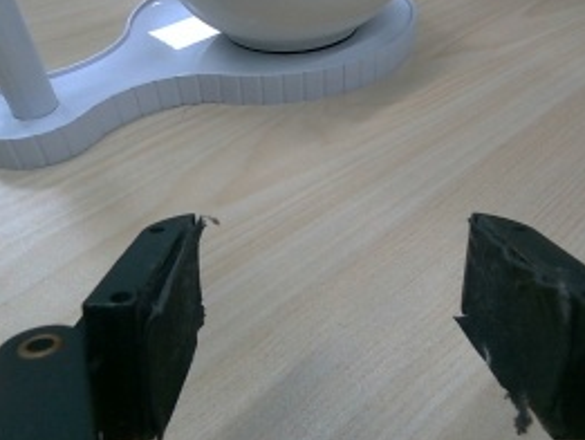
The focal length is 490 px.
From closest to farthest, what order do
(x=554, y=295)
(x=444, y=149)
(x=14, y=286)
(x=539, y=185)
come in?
(x=554, y=295) → (x=14, y=286) → (x=539, y=185) → (x=444, y=149)

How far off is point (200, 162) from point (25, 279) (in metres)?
0.08

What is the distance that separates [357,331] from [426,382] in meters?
0.02

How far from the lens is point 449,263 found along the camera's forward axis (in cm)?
16.2

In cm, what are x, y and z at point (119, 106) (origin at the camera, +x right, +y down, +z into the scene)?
(-8.2, -5.4, 23.0)

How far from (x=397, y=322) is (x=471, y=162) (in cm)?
9.0

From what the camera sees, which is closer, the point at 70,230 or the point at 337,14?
the point at 70,230

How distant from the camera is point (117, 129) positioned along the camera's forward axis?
23.2 cm

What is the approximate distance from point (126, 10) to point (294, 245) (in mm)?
260

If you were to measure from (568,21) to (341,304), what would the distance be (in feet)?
0.90

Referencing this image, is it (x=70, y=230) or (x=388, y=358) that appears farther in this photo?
(x=70, y=230)

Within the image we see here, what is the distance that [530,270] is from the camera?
0.254 feet

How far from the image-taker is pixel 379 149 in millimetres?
212

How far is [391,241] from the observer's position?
0.17 metres

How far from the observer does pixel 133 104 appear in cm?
23.4

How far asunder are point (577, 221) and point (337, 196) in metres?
0.09

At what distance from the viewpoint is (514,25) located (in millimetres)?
308

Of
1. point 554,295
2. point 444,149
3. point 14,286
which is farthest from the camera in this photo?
point 444,149

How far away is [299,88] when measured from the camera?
0.24 m

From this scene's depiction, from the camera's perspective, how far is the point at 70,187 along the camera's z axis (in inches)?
7.92

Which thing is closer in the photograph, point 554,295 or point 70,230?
point 554,295

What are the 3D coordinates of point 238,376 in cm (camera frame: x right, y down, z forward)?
(-1.5, 4.3, 13.5)

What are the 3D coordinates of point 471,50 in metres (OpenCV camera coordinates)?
(0.105, -0.099, 0.282)
